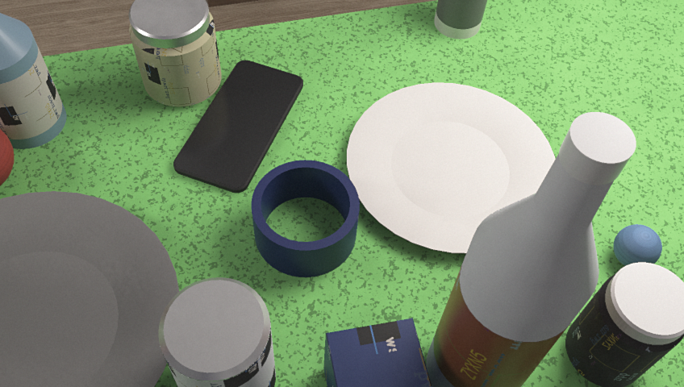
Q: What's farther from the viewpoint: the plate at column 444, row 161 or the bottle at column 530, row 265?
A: The plate
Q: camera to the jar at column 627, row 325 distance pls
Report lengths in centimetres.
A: 48.4 cm
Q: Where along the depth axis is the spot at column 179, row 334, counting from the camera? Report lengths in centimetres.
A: 45.6 cm
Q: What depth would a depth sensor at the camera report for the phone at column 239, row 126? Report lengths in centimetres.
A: 68.7 cm
